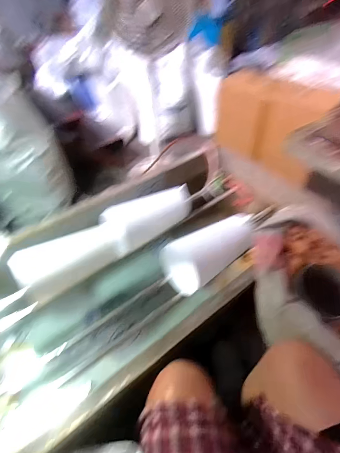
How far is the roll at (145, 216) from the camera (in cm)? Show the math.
Opposite edges: (100, 225), (188, 190)
Physical size ≈ 28.1 cm
Size in pixels = √((188 - 100)² + (225 - 190)²) = 95 px
Focal length ≈ 270 px
Depth = focal length · physical size / size in pixels = 270 · 28.1 / 95 = 79.9 cm
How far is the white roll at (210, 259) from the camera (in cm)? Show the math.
Opposite edges: (164, 273), (252, 229)
Physical size ≈ 27.9 cm
Size in pixels = √((252 - 164)² + (273 - 229)²) = 98 px
Depth = focal length · physical size / size in pixels = 270 · 27.9 / 98 = 76.9 cm
